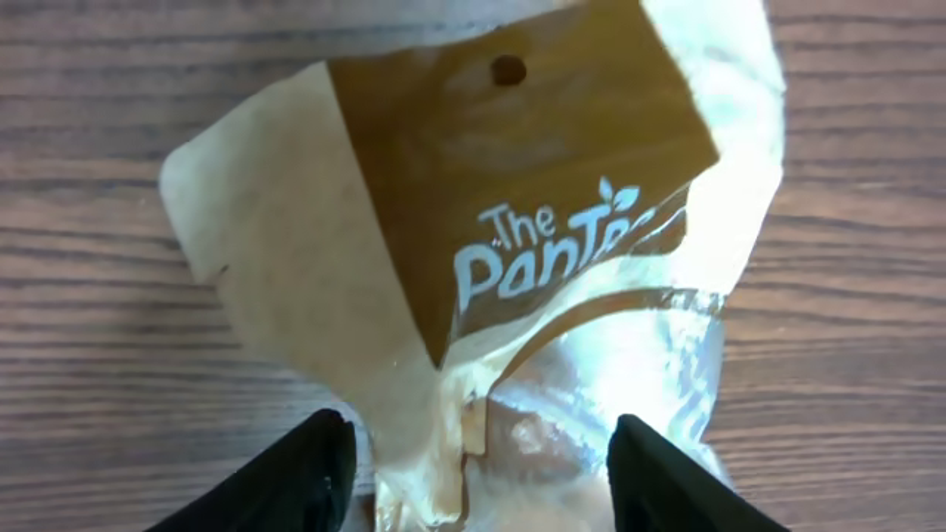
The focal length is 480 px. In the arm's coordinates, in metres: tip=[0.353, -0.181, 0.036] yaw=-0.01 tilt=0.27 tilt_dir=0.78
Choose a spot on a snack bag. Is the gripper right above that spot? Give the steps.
Snack bag: pixel (467, 209)
Going straight down, the gripper lands at: (441, 347)
Error right in the image ≈ 0.001 m
Error up in the image ≈ 0.044 m
Image right, in the arm's axes = (cos(yaw), sin(yaw)) = (cos(-0.01), sin(-0.01)) = (1.000, -0.010)
Image up, in the arm's axes = (-sin(yaw), cos(yaw)) = (0.010, 1.000)
Move = error right * image right + error up * image up = 0.001 * (1.000, -0.010) + 0.044 * (0.010, 1.000) = (0.001, 0.044) m
Target = tip + move = (0.353, -0.181) + (0.001, 0.044) = (0.354, -0.137) m
Distance to move = sqrt(0.001^2 + 0.044^2) = 0.044 m
Lined up (within 0.02 m)? 0.044 >= 0.02, so no
